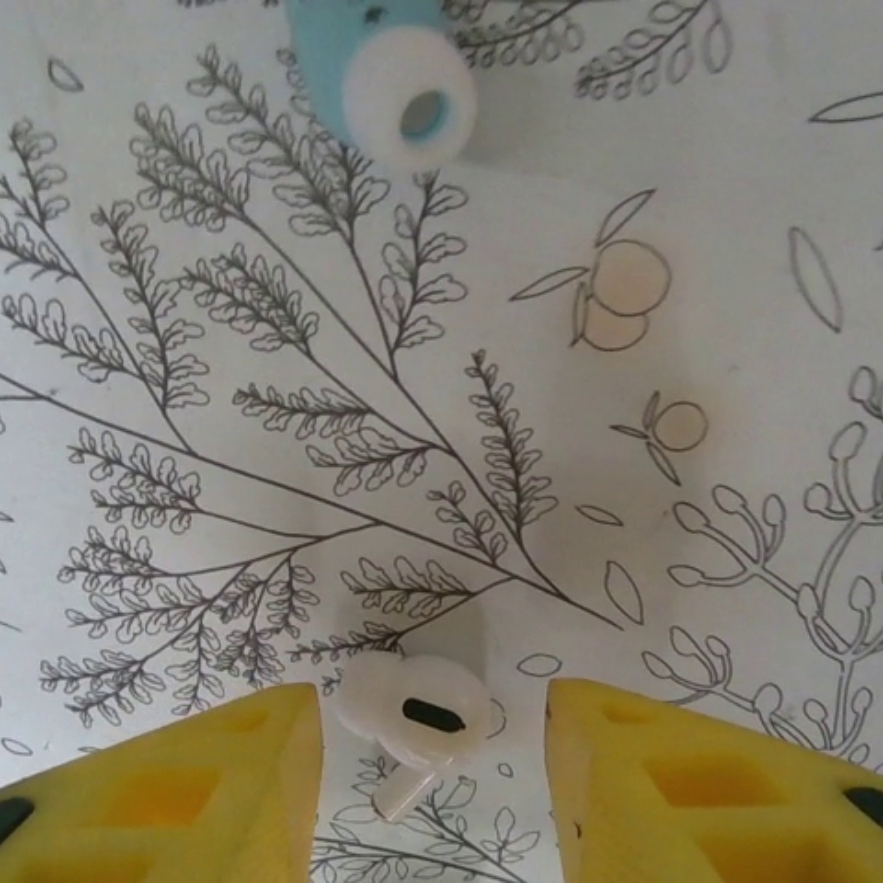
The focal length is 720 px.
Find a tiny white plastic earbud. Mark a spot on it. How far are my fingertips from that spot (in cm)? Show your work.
Where the fingertips would meet: at (433, 714), depth ≈ 9.3 cm
Tiny white plastic earbud: at (422, 707), depth ≈ 9.8 cm
Ahead = object depth - fingertip depth = 9.8 - 9.3 = 0.5 cm
Right of the fingertips ≈ -0.2 cm
Down from the fingertips ≈ 0.1 cm
Straight-line distance = sqrt(ahead^2 + right^2 + down^2) = sqrt(0.5^2 + (-0.2)^2 + 0.1^2) = 0.5 cm
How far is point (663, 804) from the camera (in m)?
0.061
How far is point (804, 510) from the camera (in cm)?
9.5
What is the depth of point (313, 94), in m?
0.073
